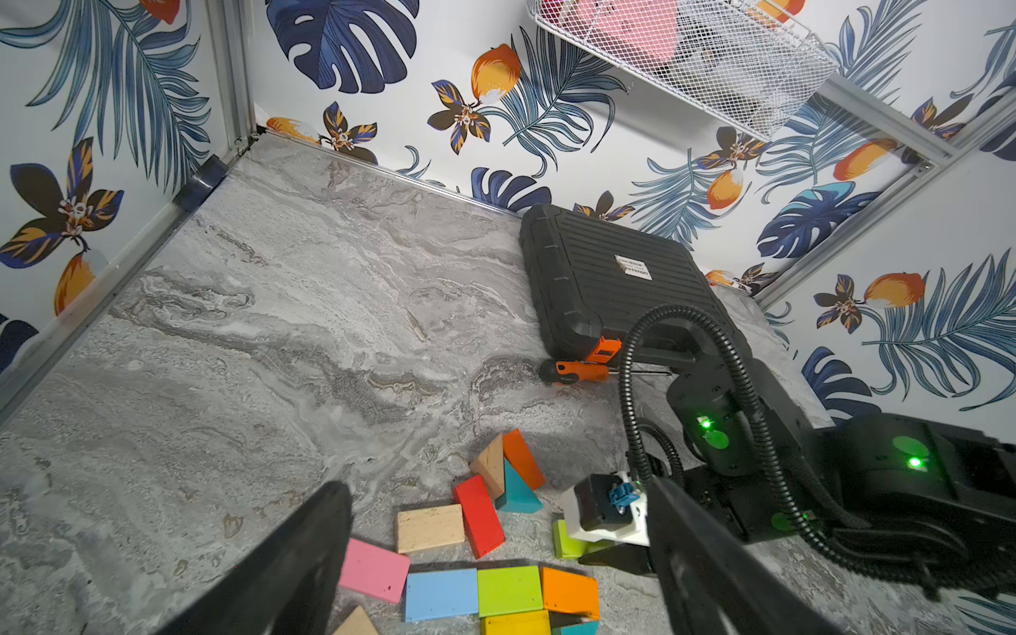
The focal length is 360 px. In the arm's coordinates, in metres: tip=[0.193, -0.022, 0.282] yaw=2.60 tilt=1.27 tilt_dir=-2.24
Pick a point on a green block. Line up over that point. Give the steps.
Green block: pixel (509, 587)
Where the gripper would land: (368, 614)
Error right in the picture ≈ 0.115 m
Error up in the picture ≈ 0.021 m
Picture right, in the arm's axes = (cos(yaw), sin(yaw)) = (cos(2.60), sin(2.60)) = (-0.857, 0.516)
Picture up, in the arm's axes = (-sin(yaw), cos(yaw)) = (-0.516, -0.857)
Move = error right × picture right + error up × picture up = 0.115 × (-0.857, 0.516) + 0.021 × (-0.516, -0.857) = (-0.109, 0.041) m
New position = tip + move = (0.193, -0.022) + (-0.109, 0.041) = (0.084, 0.019) m
Distance to move = √((-0.109)² + 0.041²) = 0.116 m
Lined up before the move (within 0.02 m)? 0.116 ≥ 0.02, so no
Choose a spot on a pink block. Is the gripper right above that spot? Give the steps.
Pink block: pixel (375, 570)
Where the gripper would land: (368, 614)
Error right in the picture ≈ -0.002 m
Error up in the picture ≈ 0.025 m
Picture right, in the arm's axes = (cos(yaw), sin(yaw)) = (cos(2.60), sin(2.60)) = (-0.857, 0.516)
Picture up, in the arm's axes = (-sin(yaw), cos(yaw)) = (-0.516, -0.857)
Move = error right × picture right + error up × picture up = -0.002 × (-0.857, 0.516) + 0.025 × (-0.516, -0.857) = (-0.011, -0.022) m
New position = tip + move = (0.193, -0.022) + (-0.011, -0.022) = (0.182, -0.044) m
Distance to move = √((-0.011)² + (-0.022)²) = 0.025 m
Lined up (within 0.02 m)? 0.025 ≥ 0.02, so no
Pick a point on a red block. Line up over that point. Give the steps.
Red block: pixel (484, 532)
Where the gripper would land: (368, 614)
Error right in the picture ≈ 0.089 m
Error up in the picture ≈ 0.058 m
Picture right, in the arm's axes = (cos(yaw), sin(yaw)) = (cos(2.60), sin(2.60)) = (-0.857, 0.516)
Picture up, in the arm's axes = (-sin(yaw), cos(yaw)) = (-0.516, -0.857)
Move = error right × picture right + error up × picture up = 0.089 × (-0.857, 0.516) + 0.058 × (-0.516, -0.857) = (-0.106, -0.004) m
New position = tip + move = (0.193, -0.022) + (-0.106, -0.004) = (0.087, -0.026) m
Distance to move = √((-0.106)² + (-0.004)²) = 0.106 m
Lined up before the move (within 0.02 m)? 0.106 ≥ 0.02, so no
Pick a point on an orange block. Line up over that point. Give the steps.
Orange block: pixel (516, 451)
Where the gripper would land: (368, 614)
Error right in the picture ≈ 0.124 m
Error up in the picture ≈ 0.135 m
Picture right, in the arm's axes = (cos(yaw), sin(yaw)) = (cos(2.60), sin(2.60)) = (-0.857, 0.516)
Picture up, in the arm's axes = (-sin(yaw), cos(yaw)) = (-0.516, -0.857)
Move = error right × picture right + error up × picture up = 0.124 × (-0.857, 0.516) + 0.135 × (-0.516, -0.857) = (-0.176, -0.052) m
New position = tip + move = (0.193, -0.022) + (-0.176, -0.052) = (0.017, -0.074) m
Distance to move = √((-0.176)² + (-0.052)²) = 0.184 m
Lined up before the move (within 0.02 m)? 0.184 ≥ 0.02, so no
